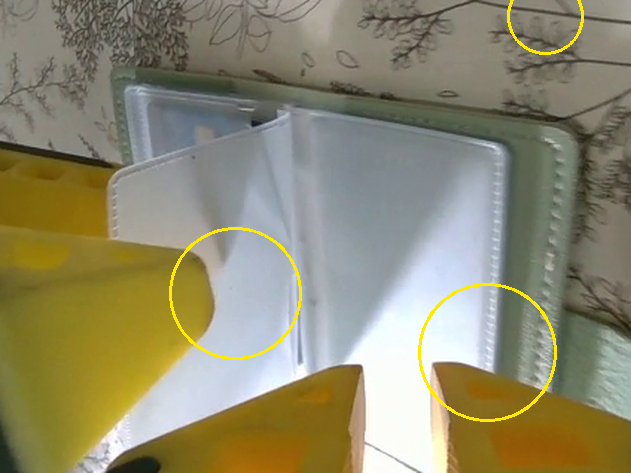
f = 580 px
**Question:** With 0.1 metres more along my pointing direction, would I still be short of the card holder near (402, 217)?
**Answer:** no

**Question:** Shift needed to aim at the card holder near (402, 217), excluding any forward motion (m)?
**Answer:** right: 0.002 metres, up: 0.000 metres

